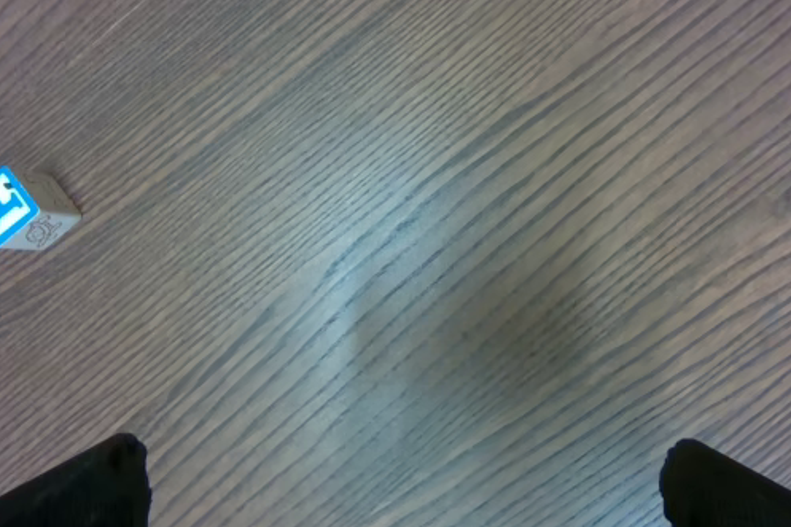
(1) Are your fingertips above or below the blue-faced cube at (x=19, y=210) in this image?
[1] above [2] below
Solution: [2] below
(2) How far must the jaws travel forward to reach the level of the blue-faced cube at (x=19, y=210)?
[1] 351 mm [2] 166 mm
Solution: [2] 166 mm
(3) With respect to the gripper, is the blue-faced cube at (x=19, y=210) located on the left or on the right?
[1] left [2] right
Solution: [1] left
